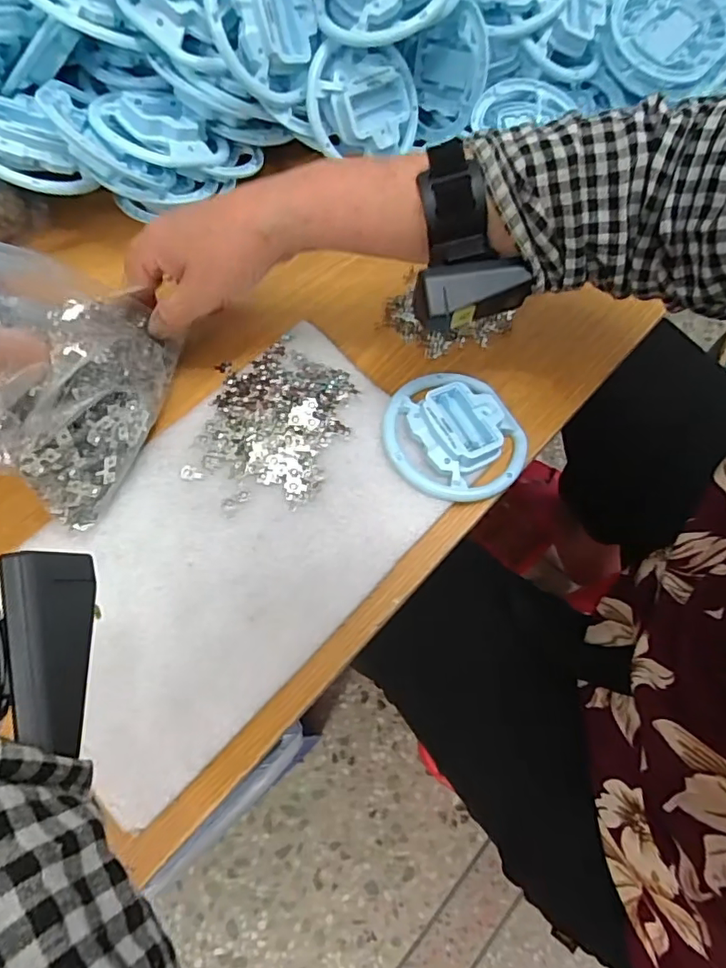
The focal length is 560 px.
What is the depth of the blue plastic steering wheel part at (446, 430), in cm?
39.6
